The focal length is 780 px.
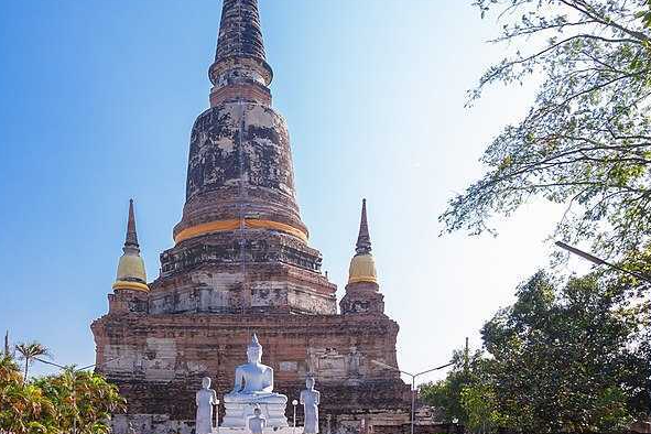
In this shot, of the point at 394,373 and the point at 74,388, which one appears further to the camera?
the point at 394,373

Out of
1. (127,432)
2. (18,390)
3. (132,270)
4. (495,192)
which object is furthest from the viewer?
(132,270)

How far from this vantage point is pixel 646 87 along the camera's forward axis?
14568 millimetres

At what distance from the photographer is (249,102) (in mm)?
46296

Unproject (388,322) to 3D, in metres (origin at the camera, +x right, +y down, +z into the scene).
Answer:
(3.01, 5.14, 39.66)

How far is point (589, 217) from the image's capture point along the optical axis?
50.5 ft

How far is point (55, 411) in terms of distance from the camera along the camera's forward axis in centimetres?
2972

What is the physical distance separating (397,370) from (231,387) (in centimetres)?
803

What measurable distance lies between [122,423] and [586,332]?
69.2 ft

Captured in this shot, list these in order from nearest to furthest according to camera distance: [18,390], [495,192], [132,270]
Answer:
1. [495,192]
2. [18,390]
3. [132,270]

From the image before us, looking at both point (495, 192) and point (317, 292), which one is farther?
point (317, 292)

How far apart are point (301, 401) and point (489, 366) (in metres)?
8.73

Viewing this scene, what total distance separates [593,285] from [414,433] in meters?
11.9

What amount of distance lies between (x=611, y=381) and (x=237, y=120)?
970 inches

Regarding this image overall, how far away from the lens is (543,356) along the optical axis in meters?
30.3

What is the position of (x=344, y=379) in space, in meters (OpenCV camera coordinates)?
(0.82, 7.83, 39.00)

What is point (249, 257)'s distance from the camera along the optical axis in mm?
41805

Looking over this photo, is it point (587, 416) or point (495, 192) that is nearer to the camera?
point (495, 192)

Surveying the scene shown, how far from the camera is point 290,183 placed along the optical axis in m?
46.5

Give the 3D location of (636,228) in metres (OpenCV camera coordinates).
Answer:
(5.71, 0.18, 15.20)

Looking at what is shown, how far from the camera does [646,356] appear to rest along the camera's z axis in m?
30.8

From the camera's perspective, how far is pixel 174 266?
144 feet

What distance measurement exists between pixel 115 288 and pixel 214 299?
19.7 feet
